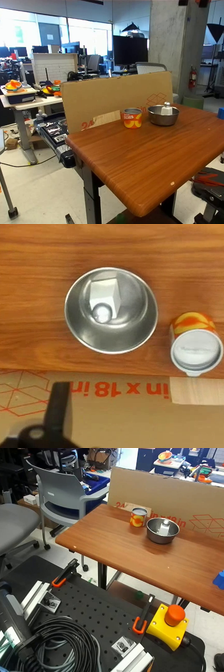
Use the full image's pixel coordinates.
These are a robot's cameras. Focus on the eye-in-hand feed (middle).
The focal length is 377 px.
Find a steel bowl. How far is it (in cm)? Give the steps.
Location: (111, 340)
Opposite edges: (111, 267), (111, 354)
Apparent size = 354 - 267 = 87 px
Physical size ≈ 11.5 cm
Distance = focal length × physical size / apparent size = 377 × 11.5 / 87 = 49.8 cm
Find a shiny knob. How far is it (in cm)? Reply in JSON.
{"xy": [102, 313], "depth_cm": 44.7}
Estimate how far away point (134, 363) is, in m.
0.571
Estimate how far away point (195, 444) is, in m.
0.513
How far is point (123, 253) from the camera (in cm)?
48.6
